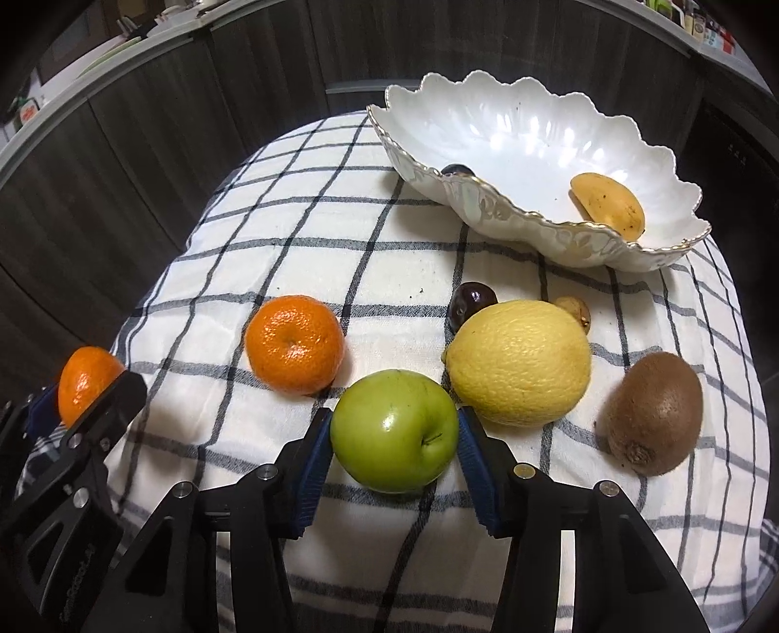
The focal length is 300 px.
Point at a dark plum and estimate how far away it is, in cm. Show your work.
Pixel: (470, 304)
Edges: (448, 316), (488, 286)
Apparent span = √((488 − 448)² + (316 − 286)²) = 50 px
True span ≈ 2.6 cm
Distance from the camera = focal length × true span ÷ apparent span = 300 × 2.6 ÷ 50 = 15.6 cm
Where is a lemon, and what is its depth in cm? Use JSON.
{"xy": [518, 363], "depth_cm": 9.9}
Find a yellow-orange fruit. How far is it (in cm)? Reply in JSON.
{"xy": [608, 205], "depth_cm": 15.7}
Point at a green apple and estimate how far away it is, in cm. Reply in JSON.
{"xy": [394, 430], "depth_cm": 9.4}
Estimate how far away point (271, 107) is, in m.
0.681
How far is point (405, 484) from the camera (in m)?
0.095
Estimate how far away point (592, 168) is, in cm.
22.7
